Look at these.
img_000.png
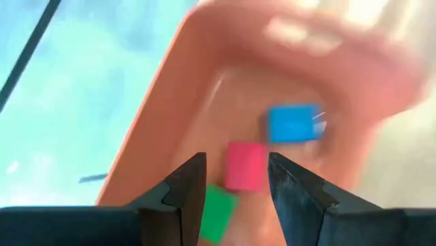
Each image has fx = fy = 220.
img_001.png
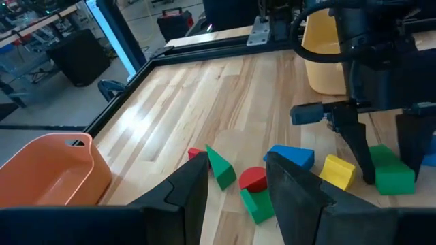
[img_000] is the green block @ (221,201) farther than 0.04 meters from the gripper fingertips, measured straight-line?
yes

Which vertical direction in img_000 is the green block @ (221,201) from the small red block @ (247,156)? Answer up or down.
down

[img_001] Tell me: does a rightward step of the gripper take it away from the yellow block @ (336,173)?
no

